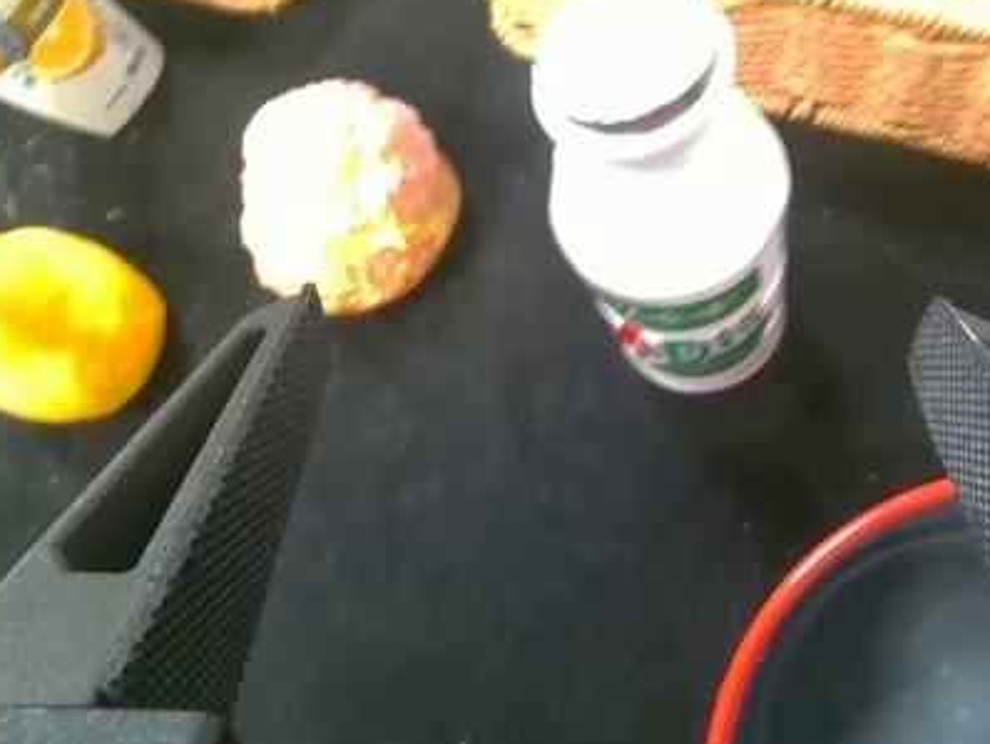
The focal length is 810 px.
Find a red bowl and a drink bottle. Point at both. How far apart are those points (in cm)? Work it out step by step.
Red bowl: pixel (939, 650), depth ≈ 21.9 cm
Drink bottle: pixel (667, 180), depth ≈ 14.3 cm
Difference across the image ≈ 13.9 cm
Depth difference = 21.9 - 14.3 = 7.6 cm
Straight-line distance = √(difference across the image² + depth difference²) = √(13.9² + 7.6²) = 15.8 cm
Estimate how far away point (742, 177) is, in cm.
15.4
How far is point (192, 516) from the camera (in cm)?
8.2
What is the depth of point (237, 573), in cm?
9.0
